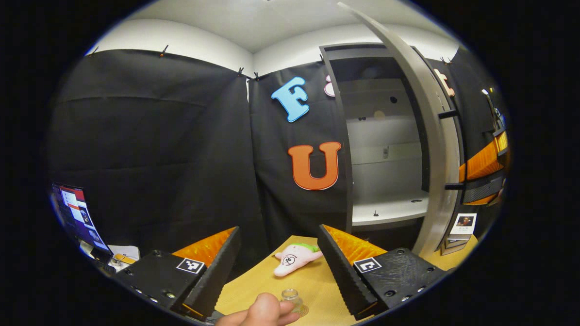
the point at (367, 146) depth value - 0.599 m
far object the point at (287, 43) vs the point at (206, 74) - The point at (287, 43)
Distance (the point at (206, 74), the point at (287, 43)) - 1.526 m
